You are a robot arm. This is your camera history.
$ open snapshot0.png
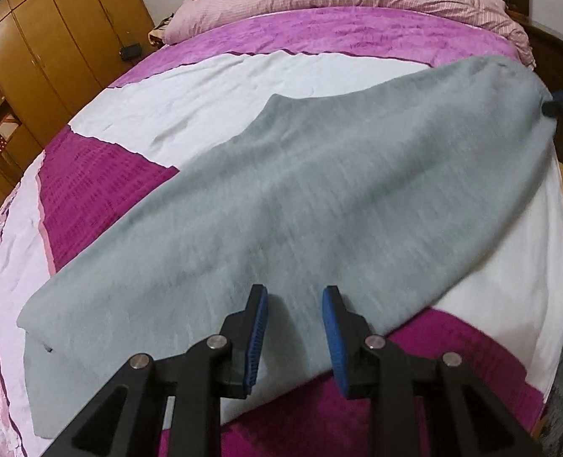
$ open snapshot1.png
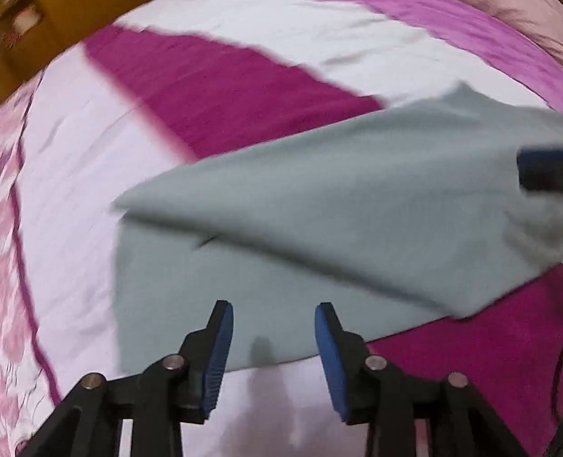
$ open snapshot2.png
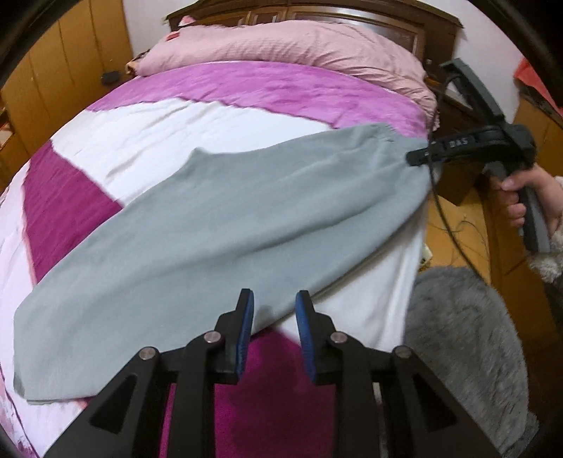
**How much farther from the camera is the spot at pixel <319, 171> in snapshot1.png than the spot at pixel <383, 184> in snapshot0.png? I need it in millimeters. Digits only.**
66

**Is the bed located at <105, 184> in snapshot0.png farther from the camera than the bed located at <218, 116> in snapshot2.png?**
No.

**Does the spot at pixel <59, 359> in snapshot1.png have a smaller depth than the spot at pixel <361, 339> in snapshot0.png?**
No.

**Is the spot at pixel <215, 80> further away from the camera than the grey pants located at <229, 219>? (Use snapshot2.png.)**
Yes.

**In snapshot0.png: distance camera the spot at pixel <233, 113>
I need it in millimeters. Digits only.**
271

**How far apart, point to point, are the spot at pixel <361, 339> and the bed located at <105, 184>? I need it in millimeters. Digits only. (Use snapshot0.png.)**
345

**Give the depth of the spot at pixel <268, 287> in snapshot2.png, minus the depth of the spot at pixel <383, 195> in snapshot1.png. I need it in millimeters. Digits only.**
-37

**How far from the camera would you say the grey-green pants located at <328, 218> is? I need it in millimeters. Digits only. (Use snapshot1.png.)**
188

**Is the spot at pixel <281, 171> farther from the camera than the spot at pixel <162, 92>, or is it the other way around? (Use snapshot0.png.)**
spot at pixel <162, 92>

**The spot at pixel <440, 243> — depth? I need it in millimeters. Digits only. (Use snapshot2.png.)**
720

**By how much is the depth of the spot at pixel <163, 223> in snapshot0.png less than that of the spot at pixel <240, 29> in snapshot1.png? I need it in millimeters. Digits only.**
220

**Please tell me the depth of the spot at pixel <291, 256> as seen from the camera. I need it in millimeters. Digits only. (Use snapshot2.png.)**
169

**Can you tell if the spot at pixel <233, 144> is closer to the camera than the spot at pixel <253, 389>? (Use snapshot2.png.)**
No.

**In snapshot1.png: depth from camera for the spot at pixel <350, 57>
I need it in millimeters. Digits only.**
308

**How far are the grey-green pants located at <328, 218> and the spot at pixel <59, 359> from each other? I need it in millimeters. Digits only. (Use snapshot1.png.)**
241

